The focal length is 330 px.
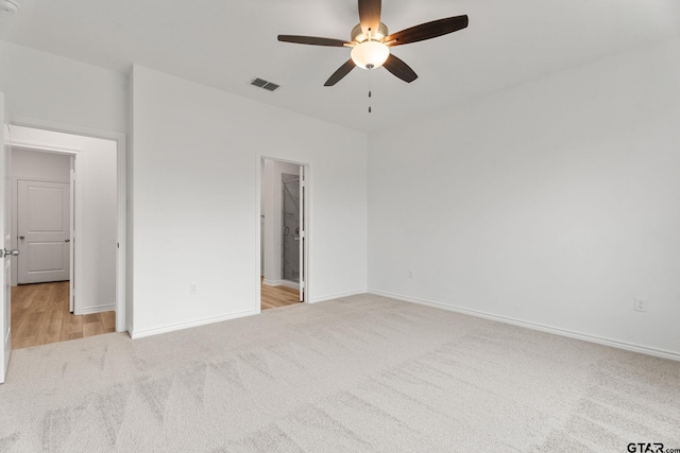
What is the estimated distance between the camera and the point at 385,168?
5.26m

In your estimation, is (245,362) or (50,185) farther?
(50,185)

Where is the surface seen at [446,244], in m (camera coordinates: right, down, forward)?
(1.45, 0.25, 4.43)

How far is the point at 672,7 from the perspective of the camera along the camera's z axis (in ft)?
7.93

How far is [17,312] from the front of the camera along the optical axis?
4.23 m

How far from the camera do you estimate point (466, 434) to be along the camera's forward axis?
1.76m

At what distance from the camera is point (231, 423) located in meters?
1.84

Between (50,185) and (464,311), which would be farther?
(50,185)

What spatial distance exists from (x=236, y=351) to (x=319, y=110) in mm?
3217

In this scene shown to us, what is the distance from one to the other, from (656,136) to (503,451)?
302 cm

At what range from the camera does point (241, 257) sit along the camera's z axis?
4.03 m

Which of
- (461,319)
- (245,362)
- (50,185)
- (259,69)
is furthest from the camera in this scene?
(50,185)

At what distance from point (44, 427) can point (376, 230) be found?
4358mm

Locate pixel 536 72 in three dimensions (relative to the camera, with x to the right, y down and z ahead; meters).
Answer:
(2.03, -1.60, 3.38)

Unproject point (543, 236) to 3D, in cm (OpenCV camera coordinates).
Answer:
(221, 10, 354)

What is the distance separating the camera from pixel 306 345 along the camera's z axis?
3061 millimetres

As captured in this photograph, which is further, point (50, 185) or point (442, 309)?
point (50, 185)

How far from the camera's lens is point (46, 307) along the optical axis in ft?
15.0

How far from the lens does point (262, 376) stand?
2432 mm

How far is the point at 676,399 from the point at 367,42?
3119mm

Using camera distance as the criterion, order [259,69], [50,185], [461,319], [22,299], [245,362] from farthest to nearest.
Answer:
1. [50,185]
2. [22,299]
3. [461,319]
4. [259,69]
5. [245,362]

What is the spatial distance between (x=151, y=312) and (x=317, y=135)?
314 cm

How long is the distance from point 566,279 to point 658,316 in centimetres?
72
